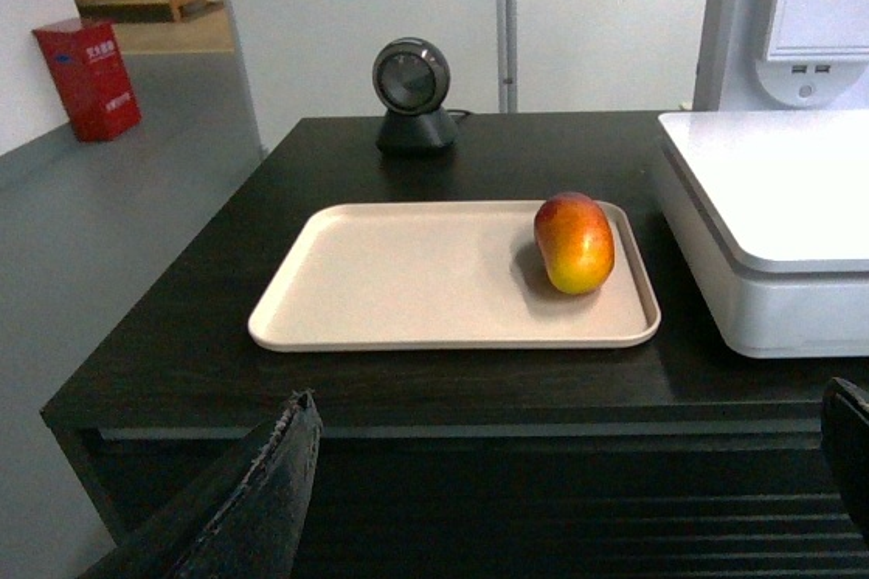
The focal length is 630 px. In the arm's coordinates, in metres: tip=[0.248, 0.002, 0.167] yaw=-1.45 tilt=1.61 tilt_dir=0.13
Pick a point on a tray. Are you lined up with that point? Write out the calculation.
Tray: pixel (377, 277)
Where the gripper would land if lowered straight down: below the image
Gap right in the image ≈ -0.120 m
Gap up in the image ≈ 0.371 m
Image right, in the arm's axes = (cos(yaw), sin(yaw)) = (cos(-1.45), sin(-1.45)) = (0.121, -0.993)
Image up, in the arm's axes = (-sin(yaw), cos(yaw)) = (0.993, 0.121)
Move = gap right · image right + gap up · image up = -0.120 · (0.121, -0.993) + 0.371 · (0.993, 0.121) = (0.354, 0.164) m
Goal = tip + move = (0.248, 0.002) + (0.354, 0.164) = (0.602, 0.166) m
Distance to move = √(0.354² + 0.164²) = 0.390 m
Lined up (within 0.02 m)? 0.390 ≥ 0.02, so no
